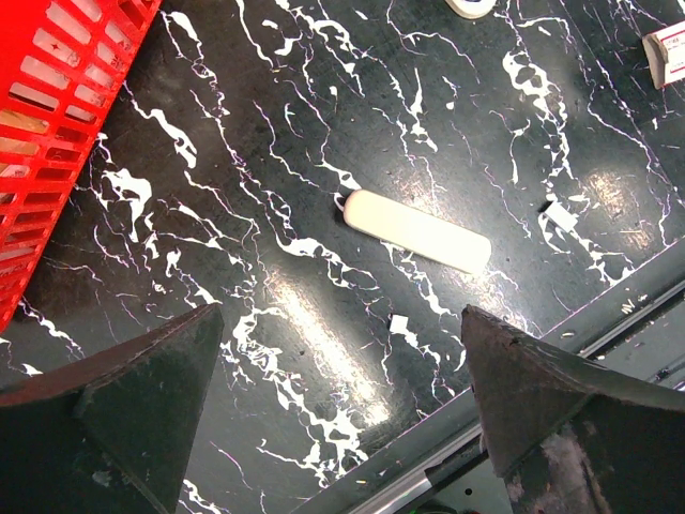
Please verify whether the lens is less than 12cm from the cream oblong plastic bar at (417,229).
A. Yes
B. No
B.
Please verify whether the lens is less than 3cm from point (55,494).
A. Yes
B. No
B.
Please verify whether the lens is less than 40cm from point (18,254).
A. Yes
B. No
A.
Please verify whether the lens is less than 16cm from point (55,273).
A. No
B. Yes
A.
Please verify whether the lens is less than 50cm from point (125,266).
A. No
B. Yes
B.
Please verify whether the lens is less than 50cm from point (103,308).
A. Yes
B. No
A.
